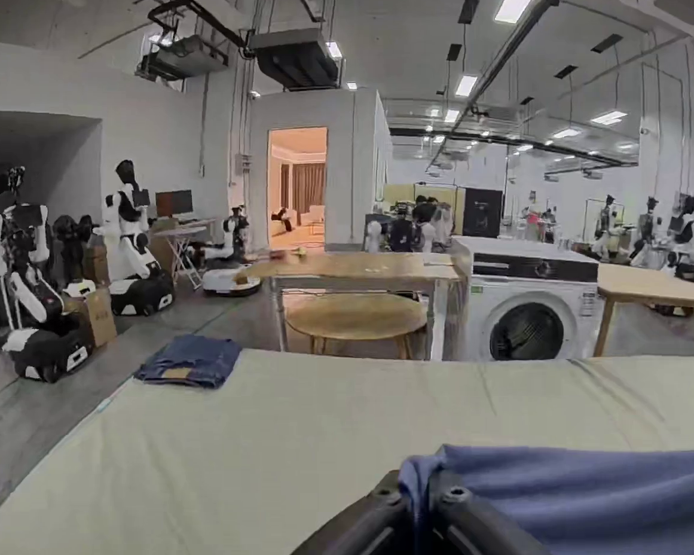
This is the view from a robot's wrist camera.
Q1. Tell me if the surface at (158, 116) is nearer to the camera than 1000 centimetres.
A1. Yes

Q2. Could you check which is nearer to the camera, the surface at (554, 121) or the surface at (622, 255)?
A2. The surface at (622, 255).

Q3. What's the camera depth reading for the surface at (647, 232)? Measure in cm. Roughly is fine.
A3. It's about 384 centimetres away.

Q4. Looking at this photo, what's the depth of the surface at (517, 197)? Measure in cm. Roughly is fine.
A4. 725 centimetres from the camera.

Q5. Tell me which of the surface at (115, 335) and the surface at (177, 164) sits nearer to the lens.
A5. Should be the surface at (115, 335).

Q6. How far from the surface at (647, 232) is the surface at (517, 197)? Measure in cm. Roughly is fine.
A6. Looks like 365 centimetres.

